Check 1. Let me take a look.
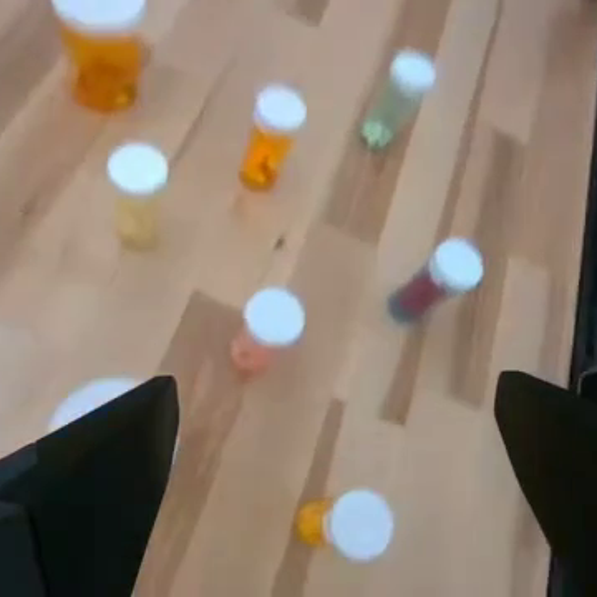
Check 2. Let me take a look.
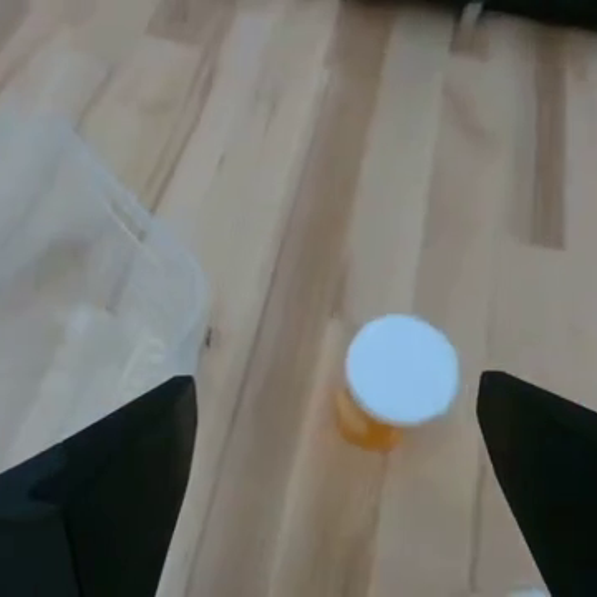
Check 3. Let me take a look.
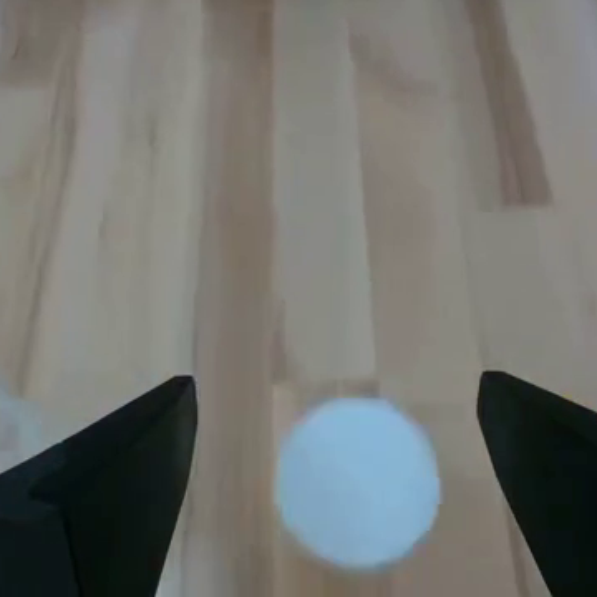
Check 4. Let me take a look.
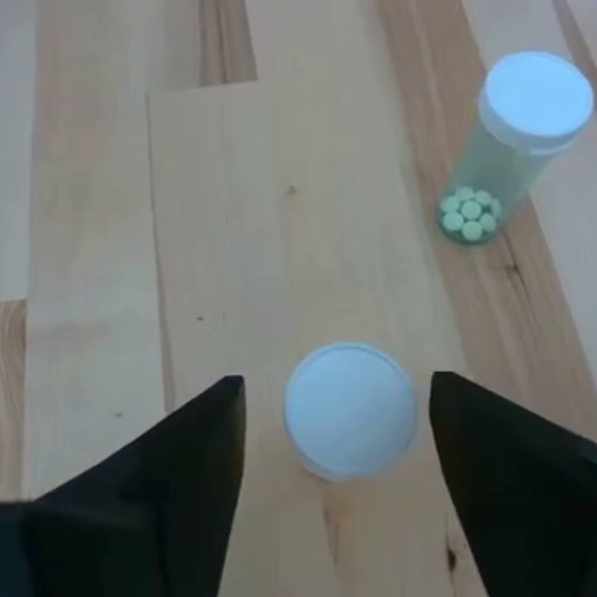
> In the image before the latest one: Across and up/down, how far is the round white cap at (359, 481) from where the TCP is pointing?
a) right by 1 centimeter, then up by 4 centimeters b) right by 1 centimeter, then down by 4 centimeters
b)
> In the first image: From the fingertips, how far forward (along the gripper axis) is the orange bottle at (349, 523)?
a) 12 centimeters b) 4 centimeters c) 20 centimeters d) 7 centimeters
d)
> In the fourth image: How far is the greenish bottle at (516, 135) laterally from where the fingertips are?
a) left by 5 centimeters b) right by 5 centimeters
b)
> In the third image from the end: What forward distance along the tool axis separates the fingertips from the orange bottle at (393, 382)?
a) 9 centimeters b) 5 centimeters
a)
